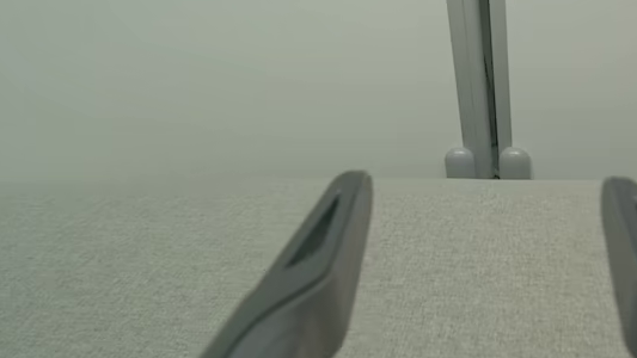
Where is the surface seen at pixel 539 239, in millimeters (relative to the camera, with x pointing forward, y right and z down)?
(342, 133, 37)

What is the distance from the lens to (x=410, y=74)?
698 mm

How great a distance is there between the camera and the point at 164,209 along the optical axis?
0.493 metres

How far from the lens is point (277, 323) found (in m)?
0.080

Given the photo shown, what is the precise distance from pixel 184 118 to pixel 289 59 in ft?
0.627

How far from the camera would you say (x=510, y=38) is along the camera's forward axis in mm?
626

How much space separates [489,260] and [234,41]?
0.525m

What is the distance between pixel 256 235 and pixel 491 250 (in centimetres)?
15.9

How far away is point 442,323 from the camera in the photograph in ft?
0.974

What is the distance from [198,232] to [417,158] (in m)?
0.376

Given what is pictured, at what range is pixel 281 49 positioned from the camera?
0.750 metres

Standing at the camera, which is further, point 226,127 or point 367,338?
point 226,127

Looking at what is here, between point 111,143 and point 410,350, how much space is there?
745mm

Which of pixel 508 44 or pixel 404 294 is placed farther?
pixel 508 44

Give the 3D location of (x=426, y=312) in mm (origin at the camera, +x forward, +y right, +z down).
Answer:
(308, 55, 70)

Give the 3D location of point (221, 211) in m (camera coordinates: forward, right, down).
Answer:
(0.467, -0.067, 0.023)

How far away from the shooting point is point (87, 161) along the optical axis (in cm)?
98.0

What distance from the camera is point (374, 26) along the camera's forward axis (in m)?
0.683

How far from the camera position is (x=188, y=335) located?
0.338 m

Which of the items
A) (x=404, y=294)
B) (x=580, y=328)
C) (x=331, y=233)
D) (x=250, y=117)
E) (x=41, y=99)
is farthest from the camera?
(x=41, y=99)

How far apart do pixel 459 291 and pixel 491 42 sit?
409 millimetres

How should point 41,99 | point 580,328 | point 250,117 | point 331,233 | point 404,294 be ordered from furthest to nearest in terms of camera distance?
point 41,99
point 250,117
point 404,294
point 580,328
point 331,233
